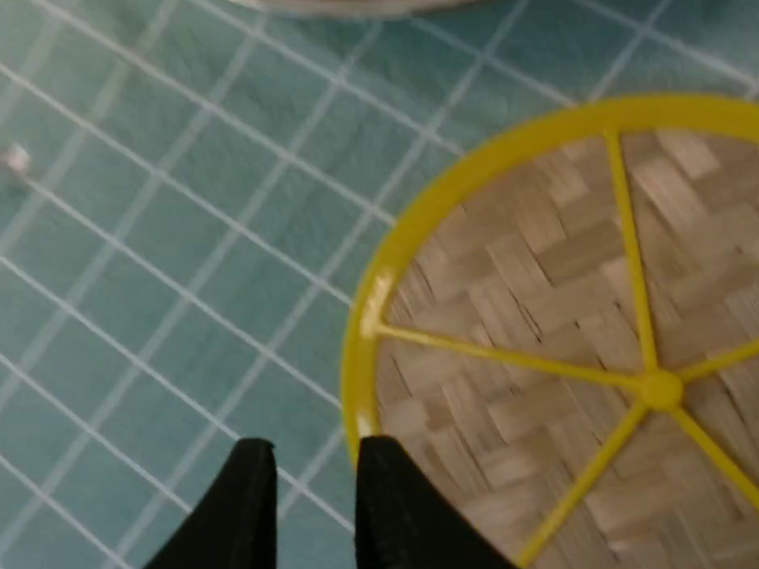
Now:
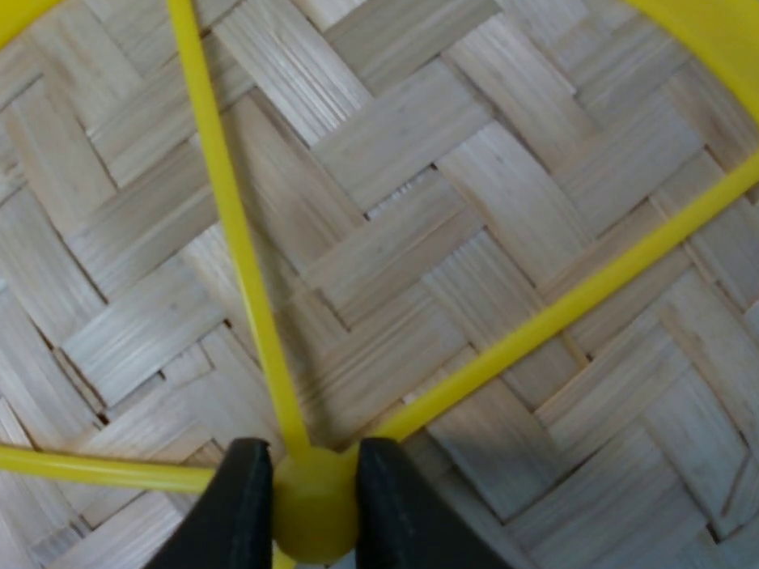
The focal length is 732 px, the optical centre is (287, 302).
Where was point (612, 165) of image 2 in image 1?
out of view
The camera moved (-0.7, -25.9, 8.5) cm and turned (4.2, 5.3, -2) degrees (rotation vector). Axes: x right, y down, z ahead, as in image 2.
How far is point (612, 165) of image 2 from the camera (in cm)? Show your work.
In image 1: out of view, so can't triangulate
Depth ≈ 12.2 cm
